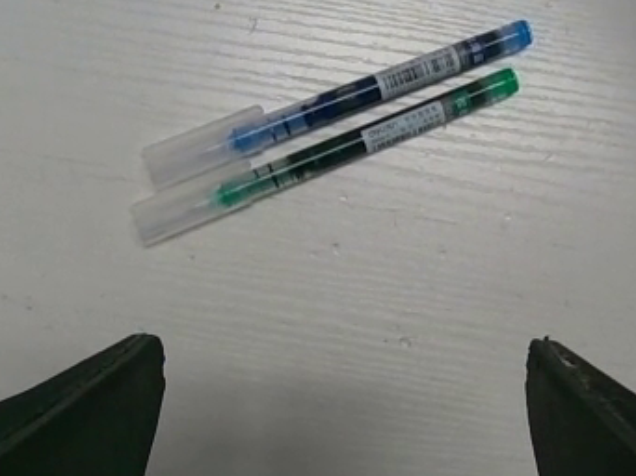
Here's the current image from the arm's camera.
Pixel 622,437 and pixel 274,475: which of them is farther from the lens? Pixel 274,475.
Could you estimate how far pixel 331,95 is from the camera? 25.3 cm.
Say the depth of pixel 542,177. 26.2 cm.
